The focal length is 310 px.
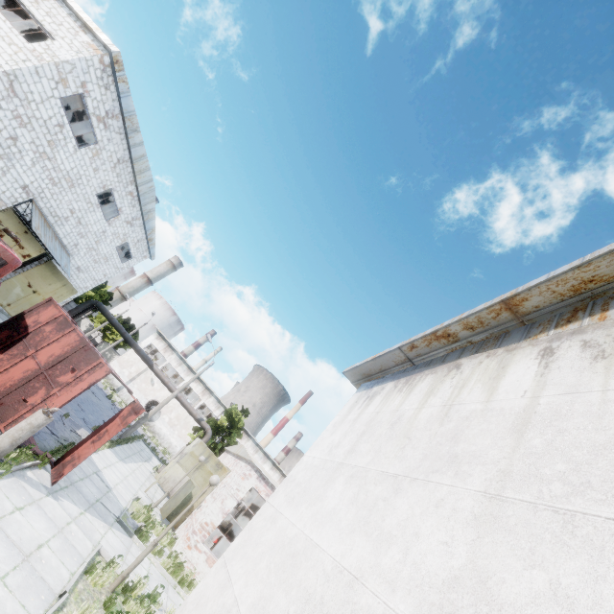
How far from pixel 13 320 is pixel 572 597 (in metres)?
16.7

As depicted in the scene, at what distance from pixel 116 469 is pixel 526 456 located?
64.4ft

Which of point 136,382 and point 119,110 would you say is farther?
point 136,382

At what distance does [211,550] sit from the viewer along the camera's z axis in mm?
15445

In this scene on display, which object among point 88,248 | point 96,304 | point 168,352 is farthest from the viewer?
point 168,352

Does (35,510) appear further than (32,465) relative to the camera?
No

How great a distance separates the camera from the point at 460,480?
359 cm

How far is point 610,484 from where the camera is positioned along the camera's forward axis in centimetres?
244

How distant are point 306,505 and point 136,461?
21988mm

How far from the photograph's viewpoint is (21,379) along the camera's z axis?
33.7 feet

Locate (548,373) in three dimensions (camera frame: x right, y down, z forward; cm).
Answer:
(310, 86, 395)

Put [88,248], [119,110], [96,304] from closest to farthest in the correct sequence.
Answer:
[119,110], [88,248], [96,304]

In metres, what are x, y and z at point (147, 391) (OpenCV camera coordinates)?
(-23.54, 12.51, 45.25)

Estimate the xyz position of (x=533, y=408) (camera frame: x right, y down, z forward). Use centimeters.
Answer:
(270, 120, 365)

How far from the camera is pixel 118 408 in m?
34.6

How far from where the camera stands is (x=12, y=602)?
17.2ft

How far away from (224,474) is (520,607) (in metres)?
19.6

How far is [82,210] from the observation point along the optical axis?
1959 cm

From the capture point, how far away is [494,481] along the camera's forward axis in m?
3.24

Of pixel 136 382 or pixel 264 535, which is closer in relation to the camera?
pixel 264 535

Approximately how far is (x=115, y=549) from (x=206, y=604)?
654cm

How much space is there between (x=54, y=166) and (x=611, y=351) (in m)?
22.2

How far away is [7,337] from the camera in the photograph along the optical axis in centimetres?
1151
